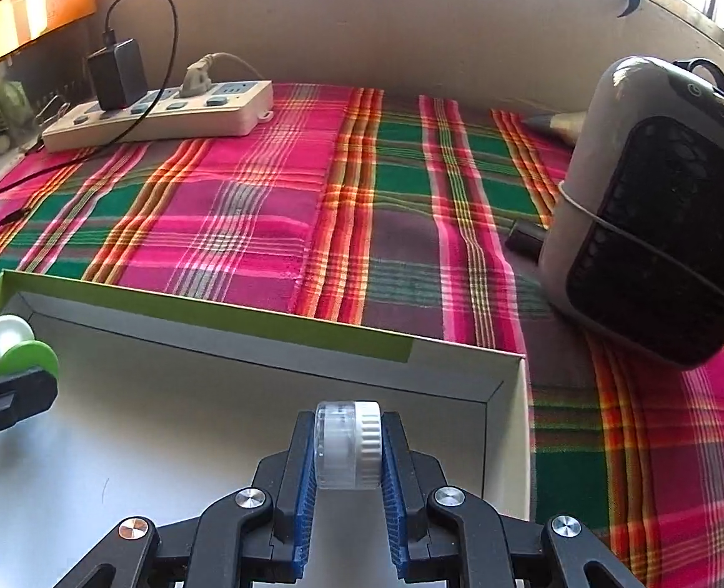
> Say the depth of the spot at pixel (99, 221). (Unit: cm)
The camera is 20.8 centimeters from the spot at pixel (99, 221).
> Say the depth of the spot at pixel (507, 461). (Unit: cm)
The camera is 10.6 centimeters from the spot at pixel (507, 461).
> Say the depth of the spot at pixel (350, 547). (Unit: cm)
The camera is 10.4 centimeters from the spot at pixel (350, 547).
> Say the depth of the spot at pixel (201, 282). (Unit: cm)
The camera is 17.5 centimeters from the spot at pixel (201, 282).
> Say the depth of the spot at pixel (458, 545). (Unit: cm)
The camera is 6.1 centimeters from the spot at pixel (458, 545).
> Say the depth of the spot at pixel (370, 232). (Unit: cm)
The camera is 20.6 centimeters from the spot at pixel (370, 232).
